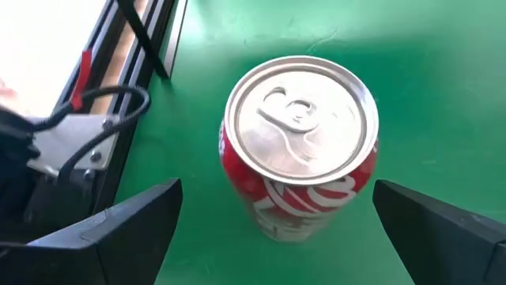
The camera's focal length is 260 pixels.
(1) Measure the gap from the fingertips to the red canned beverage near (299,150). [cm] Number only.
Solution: 2.9
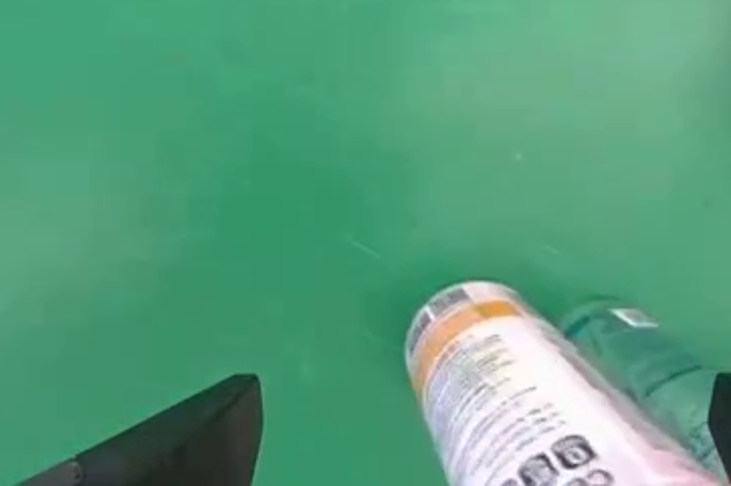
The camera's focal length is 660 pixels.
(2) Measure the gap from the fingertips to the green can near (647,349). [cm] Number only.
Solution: 16.4
